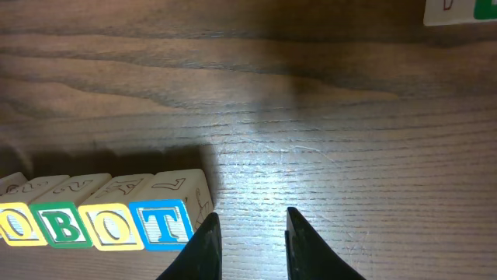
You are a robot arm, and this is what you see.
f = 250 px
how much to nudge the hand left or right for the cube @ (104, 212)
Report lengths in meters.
0.071 m to the left.
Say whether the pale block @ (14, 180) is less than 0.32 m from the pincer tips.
Yes.
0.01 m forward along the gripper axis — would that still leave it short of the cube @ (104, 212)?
Yes.
